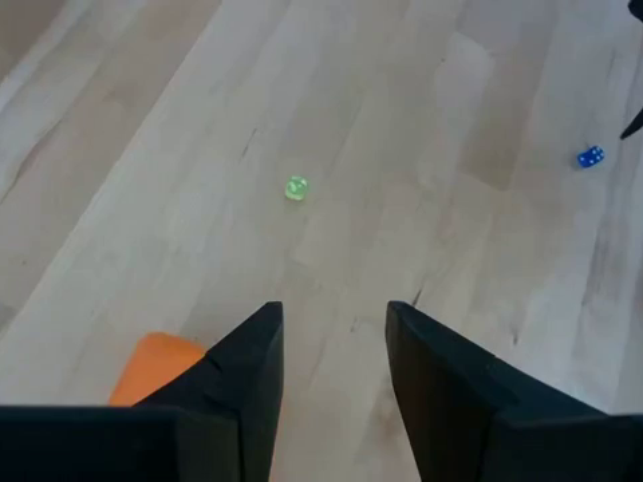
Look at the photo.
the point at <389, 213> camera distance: 33.8 cm
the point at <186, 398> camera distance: 6.0 cm
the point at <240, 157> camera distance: 31.2 cm
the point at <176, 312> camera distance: 27.4 cm
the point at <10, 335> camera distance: 24.2 cm
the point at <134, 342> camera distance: 26.2 cm
